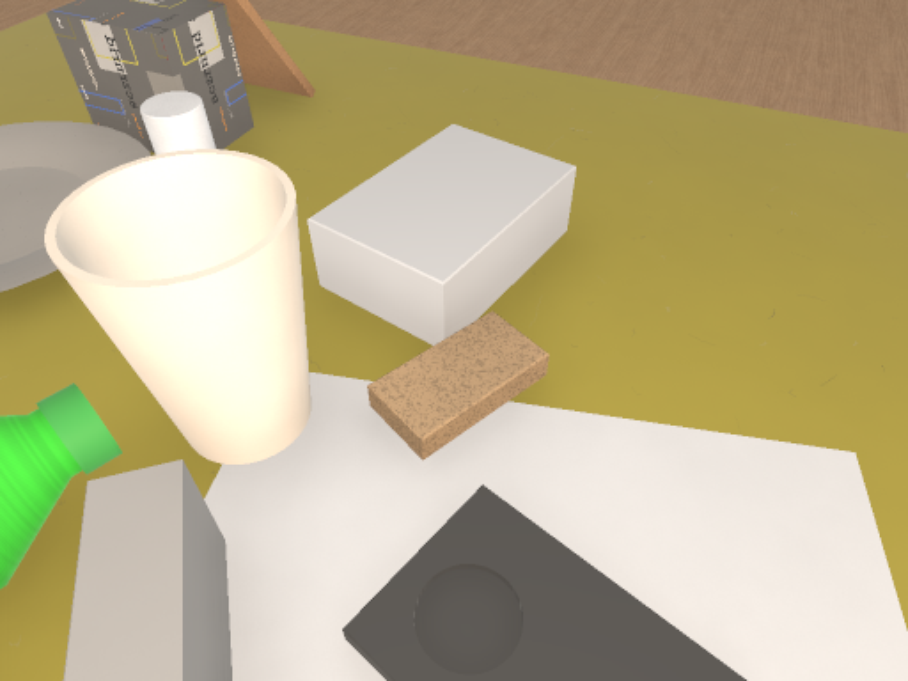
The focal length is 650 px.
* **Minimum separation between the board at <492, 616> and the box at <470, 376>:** 2.6 centimeters
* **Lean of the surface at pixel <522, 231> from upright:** 0 degrees
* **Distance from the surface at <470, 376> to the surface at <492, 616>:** 9.5 centimeters
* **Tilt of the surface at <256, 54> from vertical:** 34 degrees
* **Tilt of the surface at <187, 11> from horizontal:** 1 degree
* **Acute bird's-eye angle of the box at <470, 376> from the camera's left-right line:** 40 degrees
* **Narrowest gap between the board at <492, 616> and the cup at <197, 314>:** 7.2 centimeters
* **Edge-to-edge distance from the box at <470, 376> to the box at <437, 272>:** 0.4 centimeters
